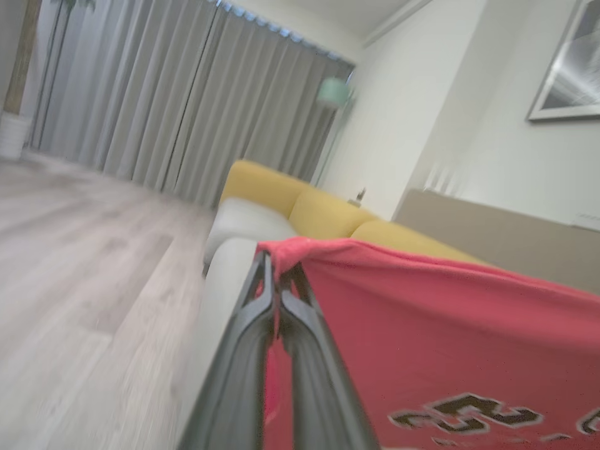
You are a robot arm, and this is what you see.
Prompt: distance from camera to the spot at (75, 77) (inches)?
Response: ~111.9 in

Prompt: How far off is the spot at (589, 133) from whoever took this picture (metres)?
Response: ~1.249 m

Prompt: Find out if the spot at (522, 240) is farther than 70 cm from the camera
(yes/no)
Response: yes

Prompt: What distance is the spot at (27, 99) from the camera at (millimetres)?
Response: ~2655 mm

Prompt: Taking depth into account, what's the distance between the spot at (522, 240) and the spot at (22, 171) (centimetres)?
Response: ~309.8 cm

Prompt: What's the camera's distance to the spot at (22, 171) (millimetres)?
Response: ~2137 mm

